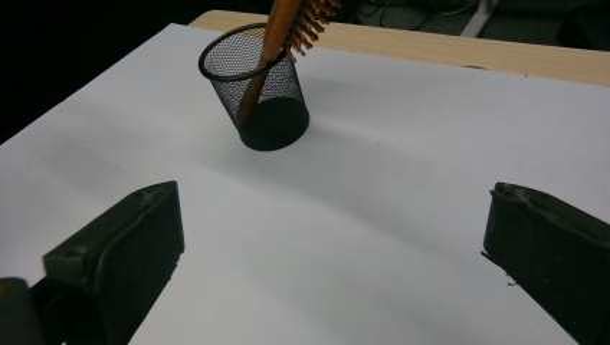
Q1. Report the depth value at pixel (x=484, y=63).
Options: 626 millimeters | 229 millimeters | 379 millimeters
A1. 379 millimeters

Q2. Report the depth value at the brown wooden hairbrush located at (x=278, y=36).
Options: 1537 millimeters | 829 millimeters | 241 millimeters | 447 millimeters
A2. 241 millimeters

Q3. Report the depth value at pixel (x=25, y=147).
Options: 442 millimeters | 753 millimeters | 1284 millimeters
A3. 442 millimeters

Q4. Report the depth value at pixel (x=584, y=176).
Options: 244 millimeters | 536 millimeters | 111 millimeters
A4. 244 millimeters

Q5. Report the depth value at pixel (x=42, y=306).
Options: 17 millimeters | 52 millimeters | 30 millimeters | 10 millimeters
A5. 52 millimeters

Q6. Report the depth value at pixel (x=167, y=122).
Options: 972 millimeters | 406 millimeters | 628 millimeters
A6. 406 millimeters

